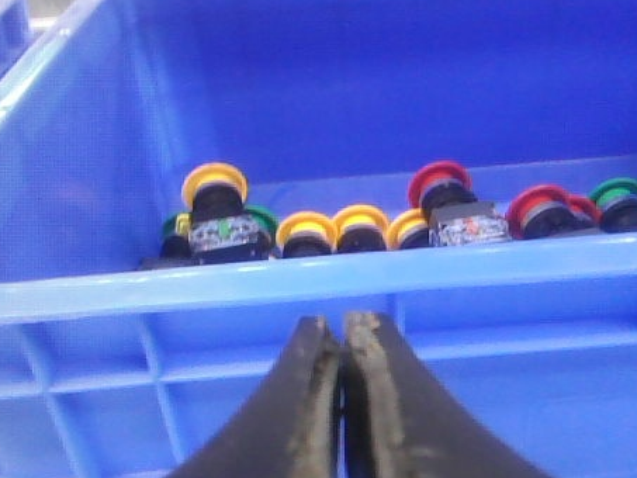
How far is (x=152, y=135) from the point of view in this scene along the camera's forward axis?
17.98 inches

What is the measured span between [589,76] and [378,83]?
144 mm

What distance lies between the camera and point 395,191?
48.7 cm

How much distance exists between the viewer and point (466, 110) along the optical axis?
1.558 ft

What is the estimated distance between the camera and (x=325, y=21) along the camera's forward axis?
43.7 cm

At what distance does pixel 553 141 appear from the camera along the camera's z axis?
49.1 centimetres

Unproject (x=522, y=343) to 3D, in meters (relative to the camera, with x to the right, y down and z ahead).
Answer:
(0.053, 0.027, 0.179)

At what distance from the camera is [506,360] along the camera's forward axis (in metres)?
0.190

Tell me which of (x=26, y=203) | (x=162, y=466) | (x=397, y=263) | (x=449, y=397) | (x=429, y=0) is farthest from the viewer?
(x=429, y=0)

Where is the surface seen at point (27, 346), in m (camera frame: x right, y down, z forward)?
(-0.071, 0.026, 0.173)

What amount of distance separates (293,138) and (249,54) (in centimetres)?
6.8

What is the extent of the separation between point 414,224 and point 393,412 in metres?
0.324

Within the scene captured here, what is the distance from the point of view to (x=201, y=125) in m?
0.477

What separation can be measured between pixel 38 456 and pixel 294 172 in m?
0.320

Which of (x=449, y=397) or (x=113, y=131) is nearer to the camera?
(x=449, y=397)

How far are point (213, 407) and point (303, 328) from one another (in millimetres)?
95

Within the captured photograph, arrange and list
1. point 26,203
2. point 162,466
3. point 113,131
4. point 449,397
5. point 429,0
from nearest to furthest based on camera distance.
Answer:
1. point 449,397
2. point 162,466
3. point 26,203
4. point 113,131
5. point 429,0

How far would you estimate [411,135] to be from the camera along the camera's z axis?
1.593 feet

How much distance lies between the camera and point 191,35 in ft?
1.446

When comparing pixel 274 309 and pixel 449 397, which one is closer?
pixel 449 397

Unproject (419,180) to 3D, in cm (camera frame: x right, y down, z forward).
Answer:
(5.9, -3.4, 40.2)

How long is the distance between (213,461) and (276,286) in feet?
0.323

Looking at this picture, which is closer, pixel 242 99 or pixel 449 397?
pixel 449 397
